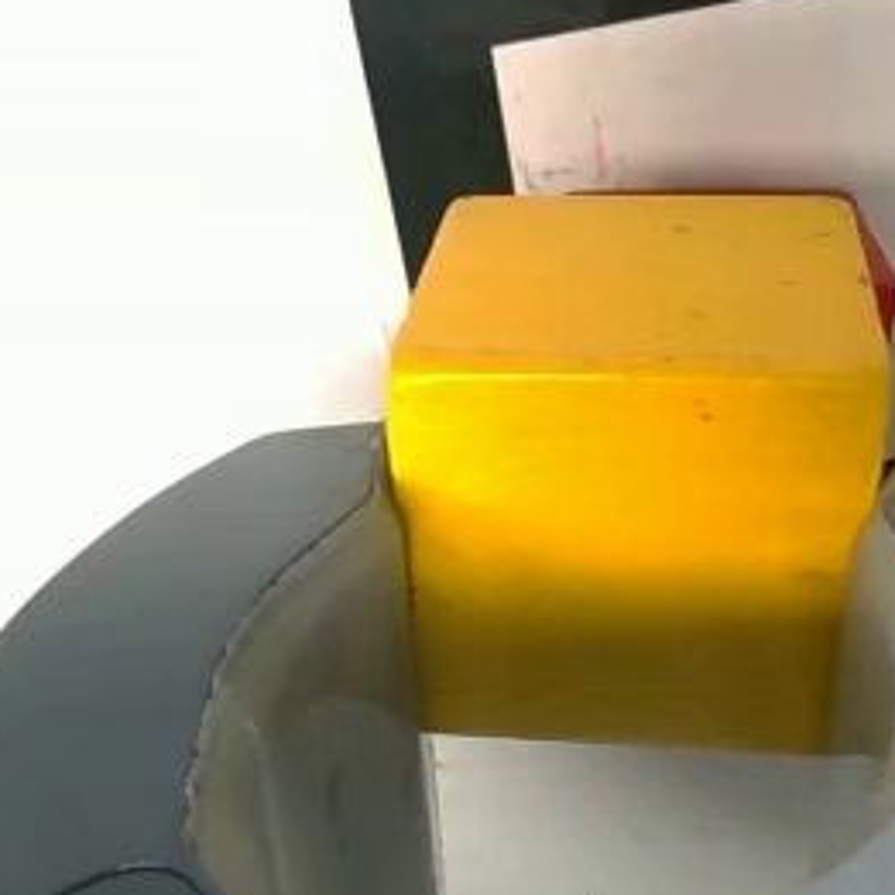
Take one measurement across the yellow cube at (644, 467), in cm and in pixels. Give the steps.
Actual size ≈ 3.9 cm
Edges: (390, 459), (883, 475)
Size in the image = √((883 − 390)² + (475 − 459)²) = 493 px
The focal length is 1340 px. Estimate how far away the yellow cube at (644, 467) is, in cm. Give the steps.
Distance = focal length × actual size / size in the image = 1340 × 3.9 / 493 = 10.6 cm
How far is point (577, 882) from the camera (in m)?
0.261
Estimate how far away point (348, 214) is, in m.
0.198
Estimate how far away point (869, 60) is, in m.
0.178
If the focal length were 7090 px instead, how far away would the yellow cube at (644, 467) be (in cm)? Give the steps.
Distance = focal length × actual size / size in the image = 7090 × 3.9 / 493 = 56.1 cm
